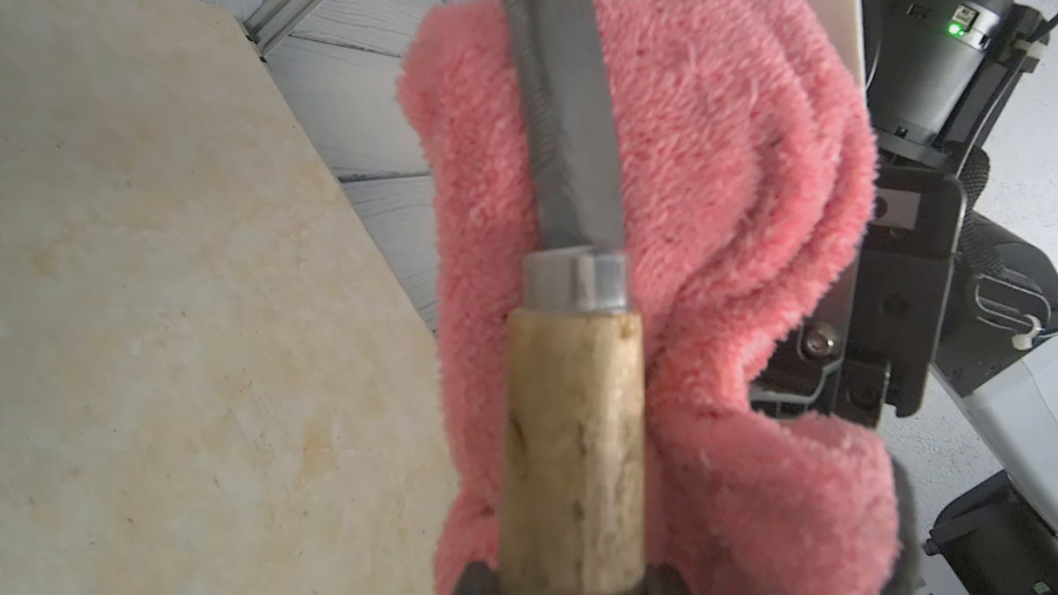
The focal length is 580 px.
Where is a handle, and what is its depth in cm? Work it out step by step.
Location: (569, 552)
Opposite edges: (500, 522), (644, 522)
Span in pixels = 644 - 500 = 144 px
Physical span ≈ 1.8 cm
Distance from the camera = focal length × physical span / span in pixels = 580 × 1.8 / 144 = 7.2 cm
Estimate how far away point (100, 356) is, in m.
0.337
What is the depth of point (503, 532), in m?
0.076
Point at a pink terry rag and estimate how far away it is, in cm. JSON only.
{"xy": [737, 98], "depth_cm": 9.0}
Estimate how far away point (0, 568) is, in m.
0.252
